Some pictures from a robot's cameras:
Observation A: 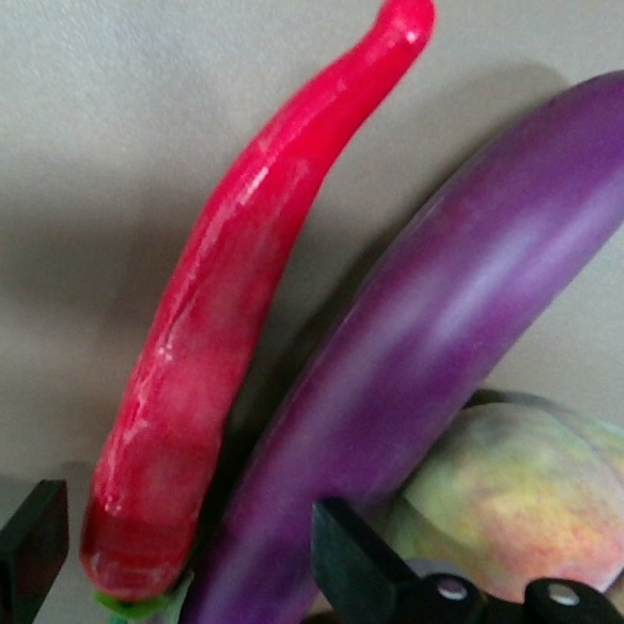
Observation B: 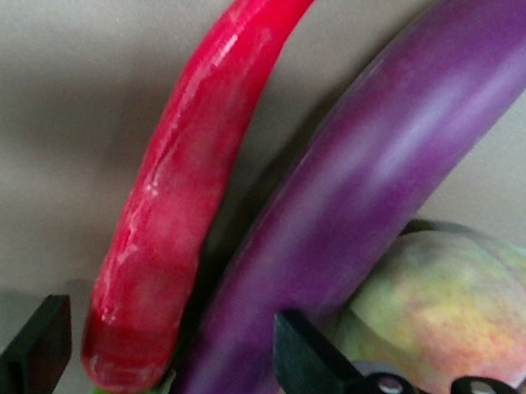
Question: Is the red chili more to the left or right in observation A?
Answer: Left

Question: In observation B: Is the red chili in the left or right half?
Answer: Left

